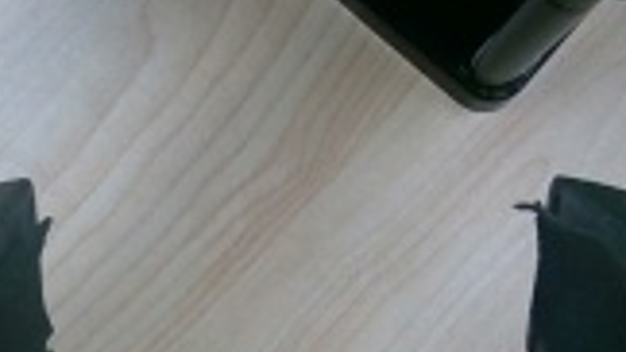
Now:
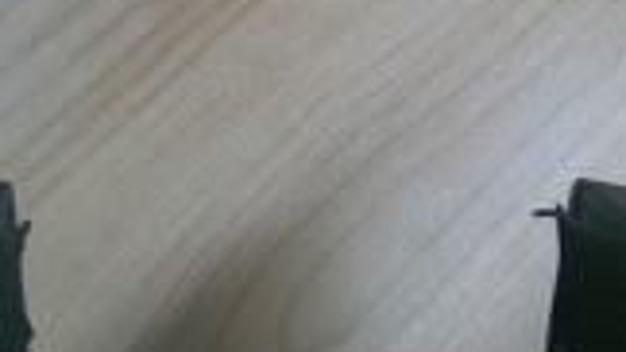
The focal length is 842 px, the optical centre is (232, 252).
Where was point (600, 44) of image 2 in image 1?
[497, 213]
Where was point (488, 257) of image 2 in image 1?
[439, 338]
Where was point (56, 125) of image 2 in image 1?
[198, 284]
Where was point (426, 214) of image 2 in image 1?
[402, 317]
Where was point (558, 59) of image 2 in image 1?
[472, 224]
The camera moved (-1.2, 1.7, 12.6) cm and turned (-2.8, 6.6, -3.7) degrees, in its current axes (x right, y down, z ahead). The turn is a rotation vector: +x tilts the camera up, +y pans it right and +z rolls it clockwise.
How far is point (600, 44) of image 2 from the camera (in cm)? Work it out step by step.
Same point in image 1: (497, 213)
Lens distortion: small
With the camera's turn undone = (497, 213) rotated by (2.8, -6.6, 3.7) degrees = (398, 187)
Parallax in x = 398 - 600 = -202 px
Pixels from centre = 398 - 232 = 166 px
Depth = (focal length * move right - pixels from centre * move ahead) / parallax = (842 * (-1.2) - 166 * 12.6) / (-202) = (-1010.4 - 2091.6) / (-202) = -3102 / (-202) = 15.4 cm
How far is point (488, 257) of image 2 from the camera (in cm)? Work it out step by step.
Same point in image 1: (439, 338)
Lens distortion: small
With the camera's turn undone = (439, 338) rotated by (2.8, -6.6, 3.7) degrees = (333, 305)
Parallax in x = 333 - 488 = -155 px
Pixels from centre = 333 - 232 = 101 px
Depth = (focal length * move right - pixels from centre * move ahead) / parallax = (842 * (-1.2) - 101 * 12.6) / (-155) = (-1010.4 - 1272.6) / (-155) = -2283 / (-155) = 14.7 cm
